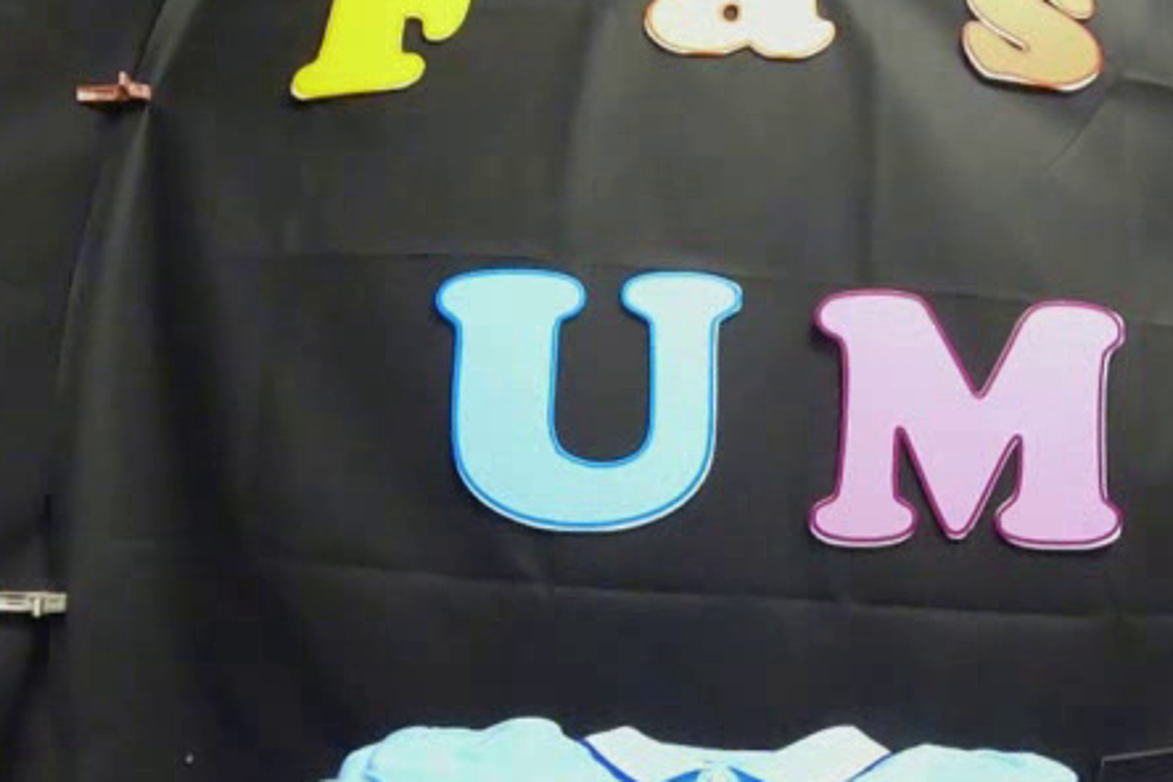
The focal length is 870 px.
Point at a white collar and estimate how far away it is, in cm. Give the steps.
Location: (828, 759)
Edges: (606, 764), (875, 764)
Apparent size = 875 - 606 = 269 px
Real size ~ 13.8 cm
Distance from the camera = focal length * real size / apparent size = 870 * 13.8 / 269 = 44.6 cm
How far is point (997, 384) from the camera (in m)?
0.921
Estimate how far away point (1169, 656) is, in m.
0.925
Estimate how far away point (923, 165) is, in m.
0.912
